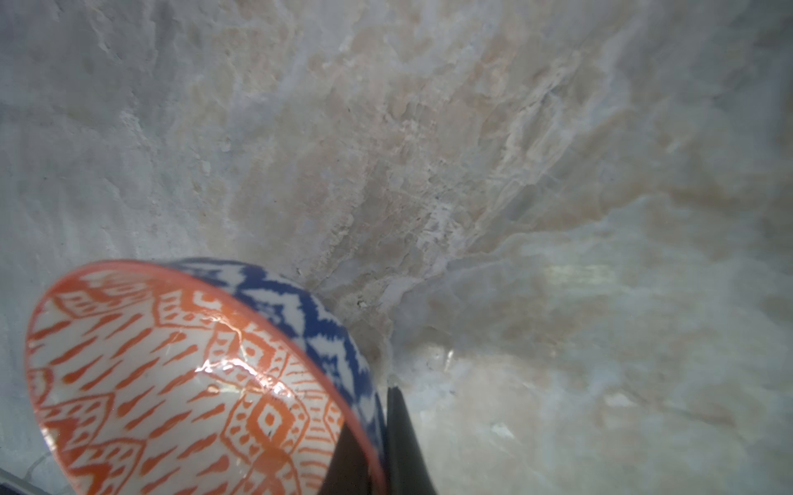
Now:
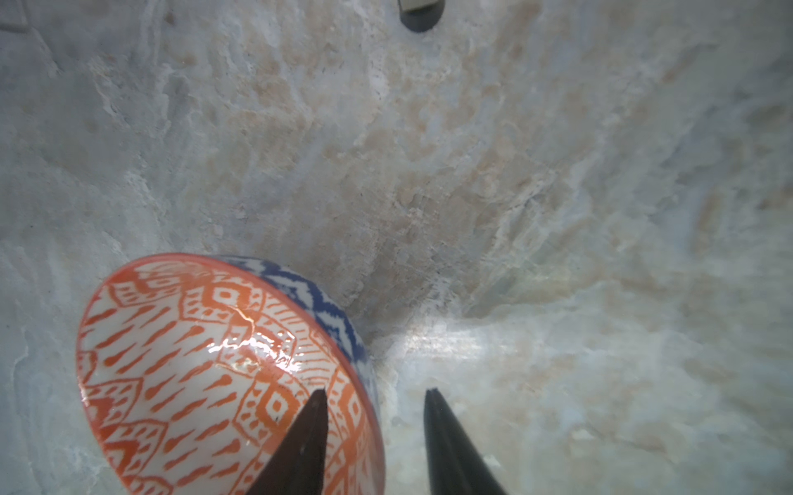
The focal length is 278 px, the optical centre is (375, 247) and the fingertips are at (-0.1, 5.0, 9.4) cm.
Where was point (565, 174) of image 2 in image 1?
[595, 54]
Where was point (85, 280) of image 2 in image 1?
[90, 230]
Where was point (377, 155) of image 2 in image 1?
[365, 59]
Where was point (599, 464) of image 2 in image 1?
[642, 439]
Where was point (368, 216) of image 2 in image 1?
[357, 135]
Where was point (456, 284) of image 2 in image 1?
[458, 211]
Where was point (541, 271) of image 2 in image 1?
[563, 187]
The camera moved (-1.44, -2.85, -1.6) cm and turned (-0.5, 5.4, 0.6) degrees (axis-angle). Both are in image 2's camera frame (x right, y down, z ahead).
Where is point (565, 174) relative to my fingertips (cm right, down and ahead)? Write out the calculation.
In image 1: (595, 54)
Lens distortion: small
Corrected for the turn = (595, 54) rotated by (0.5, -5.4, -0.6) degrees = (554, 61)
Disparity in y = 61 - 174 = -113 px
Pixels from centre = 61 - 247 = -186 px
Depth = (focal length * move down - pixels from centre * move ahead) / disparity = (278 * (-2.85) - (-186) * (-1.6)) / (-113) = (-792.3 - 297.6) / (-113) = -1089.9 / (-113) = 9.6 cm
Right of the camera = (x - centre x) * depth / focal length = (565 - 375) * 9.6 / 278 = 6.6 cm
Down from the camera = (y - centre y) * depth / focal length = (174 - 247) * 9.6 / 278 = -2.5 cm
From the fingertips = (right, down, depth) - fingertips = (6.6, -2.5, 9.6) - (-0.1, 5.0, 9.4) = (6.7, -7.5, 0.2) cm
Would the fingertips close on that exact spot? no
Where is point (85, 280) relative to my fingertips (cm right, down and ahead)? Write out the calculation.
In image 1: (90, 230)
Lens distortion: small
Corrected for the turn = (90, 230) rotated by (0.5, -5.4, -0.6) degrees = (30, 229)
Disparity in x = 30 - 85 = -55 px
Pixels from centre = 30 - 375 = -345 px
Depth = (focal length * move right - pixels from centre * move ahead) / disparity = (278 * (-1.44) - (-345) * (-1.6)) / (-55) = (-400.32 - 552) / (-55) = -952.32 / (-55) = 17.3 cm
Right of the camera ≈ -18.1 cm
Down from the camera ≈ 1.9 cm
From the fingertips = (right, down, depth) - fingertips = (-18.1, 1.9, 17.3) - (-0.1, 5.0, 9.4) = (-18.0, -3.1, 7.9) cm
Would the fingertips close on that exact spot? no
